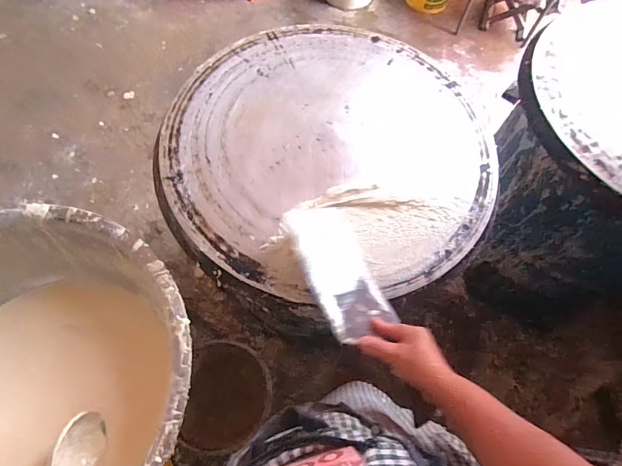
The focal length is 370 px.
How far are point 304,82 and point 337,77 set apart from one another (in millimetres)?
71

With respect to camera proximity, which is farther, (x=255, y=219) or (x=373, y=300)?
(x=255, y=219)

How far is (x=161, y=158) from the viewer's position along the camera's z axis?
0.668m

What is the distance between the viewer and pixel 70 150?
4.936 feet

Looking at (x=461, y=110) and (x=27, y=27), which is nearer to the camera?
(x=461, y=110)

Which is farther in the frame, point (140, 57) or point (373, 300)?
point (140, 57)

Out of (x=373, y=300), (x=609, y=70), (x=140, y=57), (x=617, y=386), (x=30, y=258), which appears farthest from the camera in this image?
(x=140, y=57)

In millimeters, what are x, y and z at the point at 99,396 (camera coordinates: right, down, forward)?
(-403, 312, 707)

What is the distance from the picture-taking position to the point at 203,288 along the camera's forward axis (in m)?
1.282

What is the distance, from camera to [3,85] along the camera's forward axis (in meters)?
1.599

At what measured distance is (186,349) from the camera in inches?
22.65

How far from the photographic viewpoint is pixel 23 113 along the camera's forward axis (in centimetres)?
154.5

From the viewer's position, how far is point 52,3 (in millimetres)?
1815

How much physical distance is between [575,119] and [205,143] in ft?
2.389

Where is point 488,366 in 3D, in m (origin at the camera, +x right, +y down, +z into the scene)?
(0.641, 0.481, 1.334)

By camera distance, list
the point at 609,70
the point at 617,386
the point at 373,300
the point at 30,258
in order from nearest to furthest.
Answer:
the point at 373,300 → the point at 30,258 → the point at 609,70 → the point at 617,386

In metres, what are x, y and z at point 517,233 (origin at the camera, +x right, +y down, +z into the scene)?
(0.561, 0.002, 1.006)

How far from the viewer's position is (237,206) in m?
0.638

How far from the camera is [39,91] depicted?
5.259ft

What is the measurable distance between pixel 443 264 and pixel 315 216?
22.9 centimetres

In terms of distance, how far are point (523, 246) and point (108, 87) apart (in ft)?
5.756

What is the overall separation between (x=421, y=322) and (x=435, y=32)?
61.74 inches

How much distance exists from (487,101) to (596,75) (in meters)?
0.955
